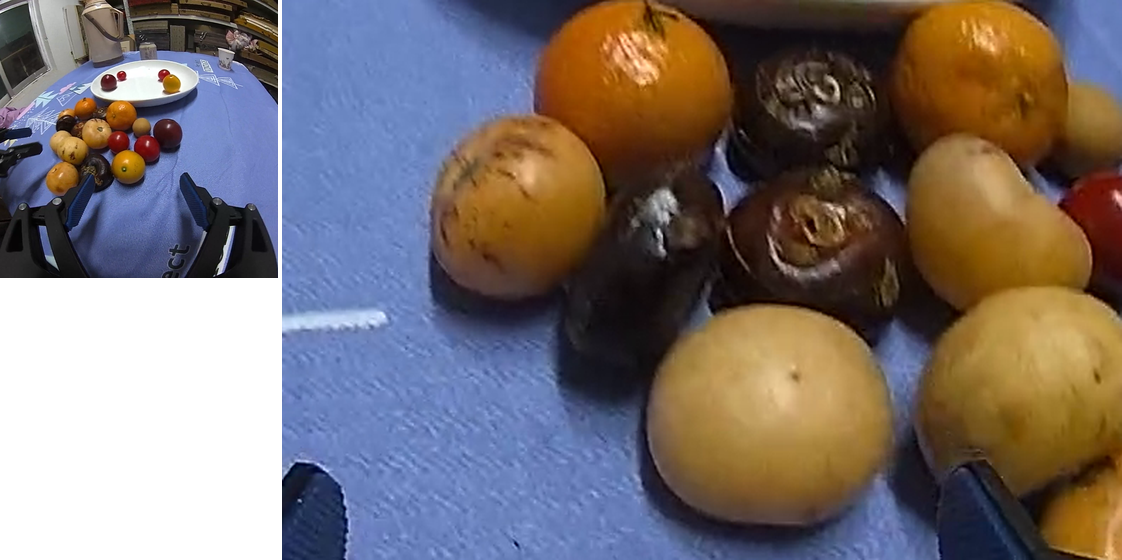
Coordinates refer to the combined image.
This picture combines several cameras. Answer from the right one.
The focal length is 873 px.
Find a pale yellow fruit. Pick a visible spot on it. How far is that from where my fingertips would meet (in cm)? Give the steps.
Where the fingertips would meet: at (642, 466), depth ≈ 13.1 cm
Pale yellow fruit: at (770, 418), depth ≈ 14.1 cm
Ahead = object depth − fingertip depth = 14.1 − 13.1 = 1.0 cm
Right of the fingertips ≈ 2.1 cm
Down from the fingertips ≈ -0.5 cm
Total distance = √(ahead² + right² + down²) = √(1.0² + 2.1² + (-0.5)²) = 2.4 cm
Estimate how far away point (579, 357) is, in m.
0.177
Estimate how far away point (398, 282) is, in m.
0.186
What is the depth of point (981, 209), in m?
0.167
